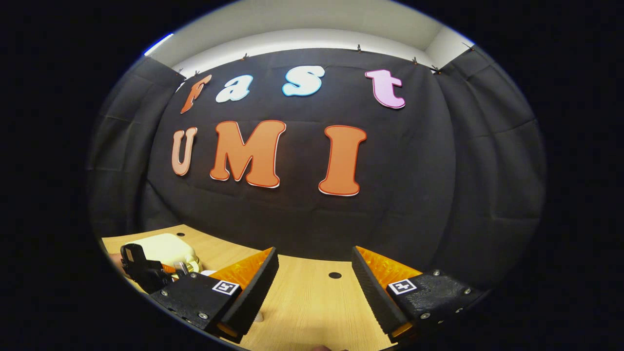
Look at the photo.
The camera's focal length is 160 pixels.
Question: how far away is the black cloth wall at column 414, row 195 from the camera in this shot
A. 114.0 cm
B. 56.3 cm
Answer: B. 56.3 cm

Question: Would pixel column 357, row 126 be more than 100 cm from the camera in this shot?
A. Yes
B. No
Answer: B. No

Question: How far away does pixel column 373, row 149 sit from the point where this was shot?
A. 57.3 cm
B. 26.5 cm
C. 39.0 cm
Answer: A. 57.3 cm

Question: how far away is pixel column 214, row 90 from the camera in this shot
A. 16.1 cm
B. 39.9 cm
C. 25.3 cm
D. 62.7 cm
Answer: D. 62.7 cm

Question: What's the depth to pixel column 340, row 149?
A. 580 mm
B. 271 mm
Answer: A. 580 mm

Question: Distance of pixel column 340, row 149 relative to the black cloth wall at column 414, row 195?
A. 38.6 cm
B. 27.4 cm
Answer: A. 38.6 cm

